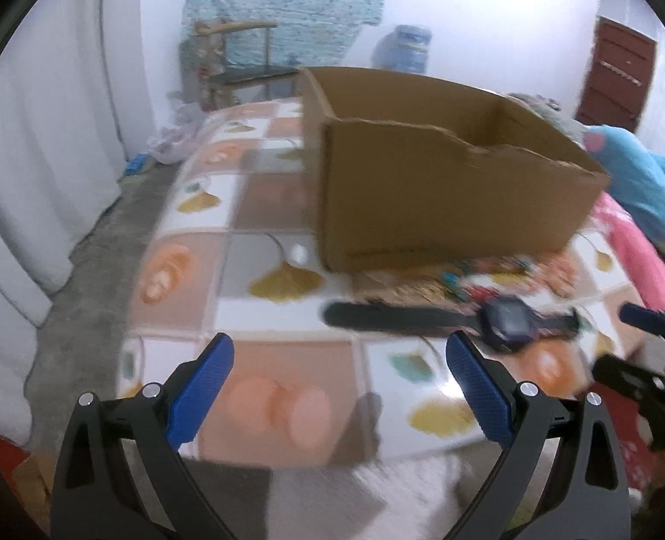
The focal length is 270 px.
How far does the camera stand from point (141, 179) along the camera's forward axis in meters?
1.07

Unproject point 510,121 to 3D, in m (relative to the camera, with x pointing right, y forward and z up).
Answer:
(0.252, 0.273, 0.209)

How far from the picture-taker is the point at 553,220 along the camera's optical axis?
0.19m

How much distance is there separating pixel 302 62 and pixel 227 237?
179.2 cm

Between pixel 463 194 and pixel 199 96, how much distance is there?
1.87 meters

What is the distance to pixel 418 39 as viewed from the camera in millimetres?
1129

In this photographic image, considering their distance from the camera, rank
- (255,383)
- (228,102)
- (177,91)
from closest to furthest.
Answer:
1. (255,383)
2. (228,102)
3. (177,91)

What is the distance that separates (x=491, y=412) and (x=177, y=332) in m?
0.17

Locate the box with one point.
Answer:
[447,180]

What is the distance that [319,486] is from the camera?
0.342 ft

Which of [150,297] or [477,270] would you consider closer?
[150,297]

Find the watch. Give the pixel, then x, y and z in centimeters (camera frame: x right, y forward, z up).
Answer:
(504, 319), at (11.9, 15.6, -3.5)

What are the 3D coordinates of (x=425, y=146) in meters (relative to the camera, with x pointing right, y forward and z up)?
(0.050, 0.127, 0.066)

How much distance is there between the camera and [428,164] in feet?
0.45

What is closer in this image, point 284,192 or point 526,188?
point 526,188

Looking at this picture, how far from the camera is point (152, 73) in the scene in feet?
2.91

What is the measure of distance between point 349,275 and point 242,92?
1767 mm

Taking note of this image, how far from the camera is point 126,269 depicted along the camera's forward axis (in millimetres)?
729

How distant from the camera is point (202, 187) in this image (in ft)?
0.84

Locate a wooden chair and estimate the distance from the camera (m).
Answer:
(234,58), 1.256 m

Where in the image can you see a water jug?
(404, 45)
